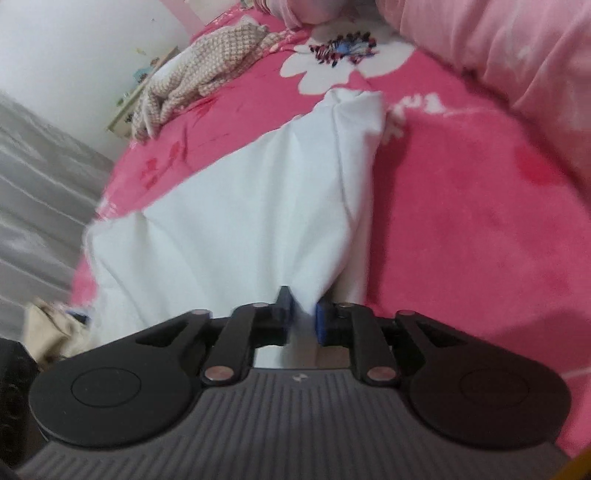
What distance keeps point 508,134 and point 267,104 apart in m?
0.302

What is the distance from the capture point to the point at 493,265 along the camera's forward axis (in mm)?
128

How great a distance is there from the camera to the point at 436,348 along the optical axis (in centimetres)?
6.2

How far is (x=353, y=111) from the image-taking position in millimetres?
160

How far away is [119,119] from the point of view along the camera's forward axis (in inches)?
47.10

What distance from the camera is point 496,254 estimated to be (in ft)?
0.422

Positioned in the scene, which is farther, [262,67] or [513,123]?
[262,67]

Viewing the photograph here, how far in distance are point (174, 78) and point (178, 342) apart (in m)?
0.649

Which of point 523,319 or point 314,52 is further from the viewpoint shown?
point 314,52

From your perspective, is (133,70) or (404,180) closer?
(404,180)

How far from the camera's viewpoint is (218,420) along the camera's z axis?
0.137 ft

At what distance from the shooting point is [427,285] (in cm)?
14.5

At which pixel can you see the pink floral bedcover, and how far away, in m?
[461,206], 0.149 m

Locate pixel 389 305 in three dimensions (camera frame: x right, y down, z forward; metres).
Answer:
(0.054, 0.045, 0.149)

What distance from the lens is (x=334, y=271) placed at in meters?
0.131

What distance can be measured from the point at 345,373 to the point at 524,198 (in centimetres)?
15.8

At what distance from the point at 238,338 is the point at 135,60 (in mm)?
1871

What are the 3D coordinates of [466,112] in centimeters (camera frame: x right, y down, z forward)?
(13.2, -9.1, 16.9)

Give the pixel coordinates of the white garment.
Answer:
(236, 206)
